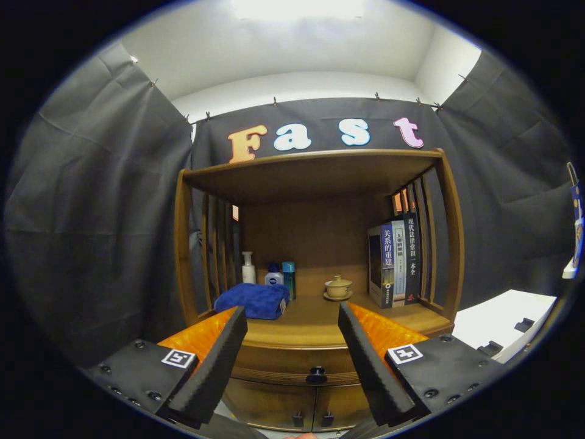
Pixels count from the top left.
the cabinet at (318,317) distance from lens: 18.7 inches.
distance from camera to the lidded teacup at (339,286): 23.8 inches.
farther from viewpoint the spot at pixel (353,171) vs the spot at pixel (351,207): The spot at pixel (351,207).
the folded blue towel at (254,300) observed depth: 19.6 inches.
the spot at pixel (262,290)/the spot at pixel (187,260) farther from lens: The spot at pixel (262,290).
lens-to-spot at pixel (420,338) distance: 2.7 inches.
